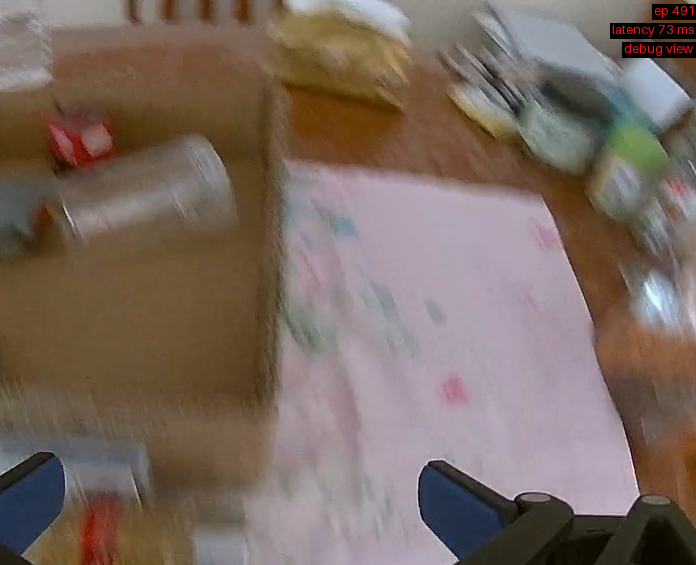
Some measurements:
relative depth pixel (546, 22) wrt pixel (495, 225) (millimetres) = 774
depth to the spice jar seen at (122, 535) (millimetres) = 166
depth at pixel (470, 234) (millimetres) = 385
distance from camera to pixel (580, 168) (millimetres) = 475
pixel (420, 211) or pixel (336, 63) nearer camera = pixel (420, 211)
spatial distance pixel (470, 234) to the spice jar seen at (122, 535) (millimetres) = 300
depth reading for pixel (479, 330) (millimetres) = 324
